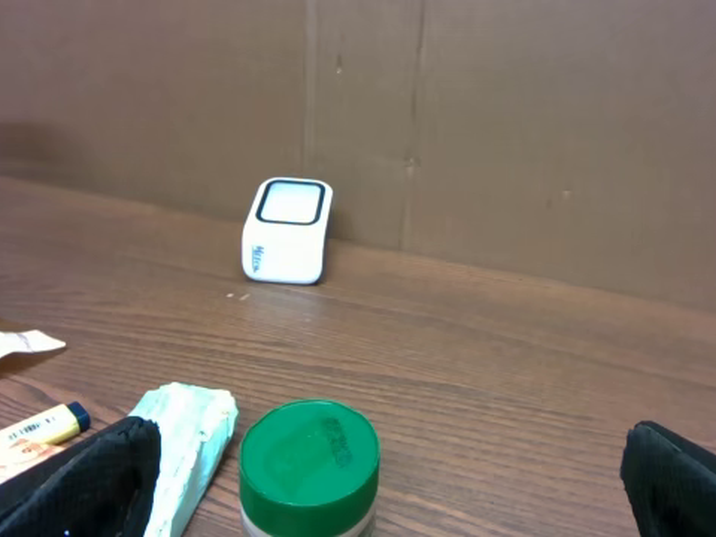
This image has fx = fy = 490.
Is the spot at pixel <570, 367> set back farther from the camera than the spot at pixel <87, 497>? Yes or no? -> Yes
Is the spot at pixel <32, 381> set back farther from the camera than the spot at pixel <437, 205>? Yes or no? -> No
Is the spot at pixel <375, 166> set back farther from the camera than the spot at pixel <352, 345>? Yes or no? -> Yes
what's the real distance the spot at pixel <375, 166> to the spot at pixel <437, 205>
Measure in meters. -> 0.094 m
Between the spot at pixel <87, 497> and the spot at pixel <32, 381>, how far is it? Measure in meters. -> 0.379 m
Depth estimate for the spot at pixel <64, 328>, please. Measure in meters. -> 0.454 m
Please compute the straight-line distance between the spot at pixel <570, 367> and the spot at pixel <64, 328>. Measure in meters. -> 0.461 m
